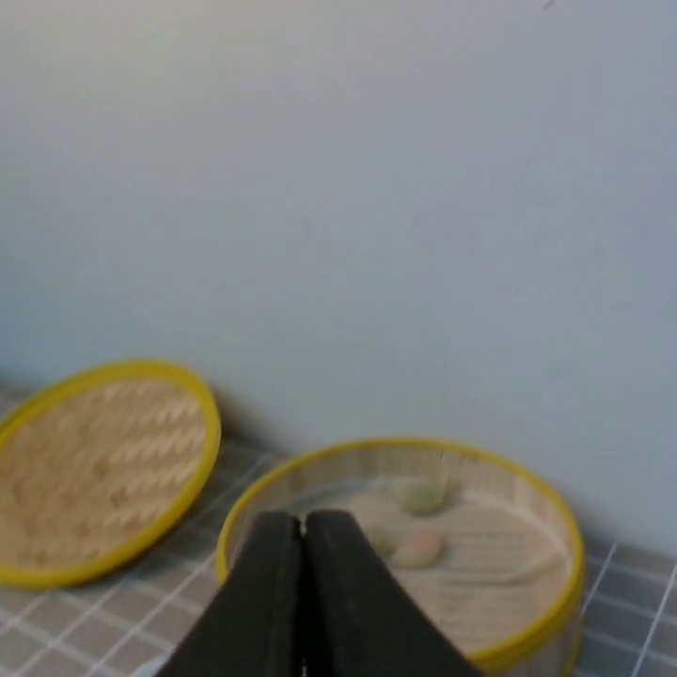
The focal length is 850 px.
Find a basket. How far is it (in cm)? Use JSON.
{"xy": [407, 445], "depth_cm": 73.2}
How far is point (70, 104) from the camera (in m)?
0.828
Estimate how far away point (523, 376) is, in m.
0.679
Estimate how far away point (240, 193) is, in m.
0.758
